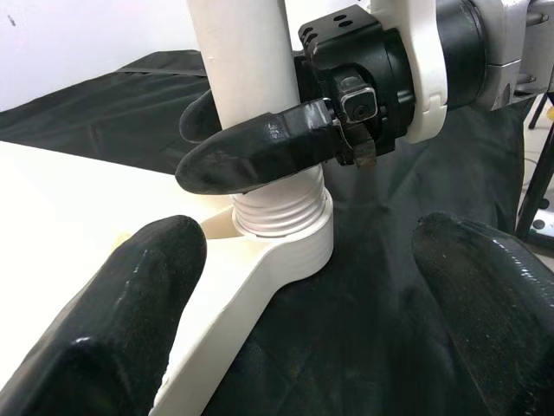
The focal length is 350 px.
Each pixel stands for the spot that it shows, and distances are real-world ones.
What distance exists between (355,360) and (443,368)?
0.04m

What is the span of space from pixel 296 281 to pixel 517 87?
141mm

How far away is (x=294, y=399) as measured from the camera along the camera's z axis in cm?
15.5

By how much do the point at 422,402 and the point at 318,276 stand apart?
0.268ft

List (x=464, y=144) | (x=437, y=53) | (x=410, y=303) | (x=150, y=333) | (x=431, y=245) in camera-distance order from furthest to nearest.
(x=464, y=144) > (x=410, y=303) > (x=437, y=53) > (x=431, y=245) > (x=150, y=333)

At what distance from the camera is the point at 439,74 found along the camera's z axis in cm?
12.8

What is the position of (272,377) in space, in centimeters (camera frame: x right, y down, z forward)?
(-0.3, 7.9, 16.5)

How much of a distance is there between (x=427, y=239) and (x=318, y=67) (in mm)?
79

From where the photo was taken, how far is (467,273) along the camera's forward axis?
7.6 centimetres

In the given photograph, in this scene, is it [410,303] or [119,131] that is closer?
[410,303]

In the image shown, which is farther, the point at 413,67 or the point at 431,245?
the point at 413,67

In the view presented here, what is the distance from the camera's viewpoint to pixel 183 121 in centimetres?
19.6

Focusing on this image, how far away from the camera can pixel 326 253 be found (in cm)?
21.0

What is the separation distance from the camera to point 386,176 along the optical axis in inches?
10.69

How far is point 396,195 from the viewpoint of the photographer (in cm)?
25.2

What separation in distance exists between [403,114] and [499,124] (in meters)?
0.24

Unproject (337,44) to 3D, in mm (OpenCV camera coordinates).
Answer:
(22, -61, 132)

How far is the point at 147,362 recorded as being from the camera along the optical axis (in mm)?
64

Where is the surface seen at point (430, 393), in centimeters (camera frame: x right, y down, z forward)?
(6.4, 7.8, 14.7)

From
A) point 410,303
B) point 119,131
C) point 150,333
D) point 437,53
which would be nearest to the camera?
point 150,333

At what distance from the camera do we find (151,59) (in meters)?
0.64

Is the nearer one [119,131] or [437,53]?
[437,53]

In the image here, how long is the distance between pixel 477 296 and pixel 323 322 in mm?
118
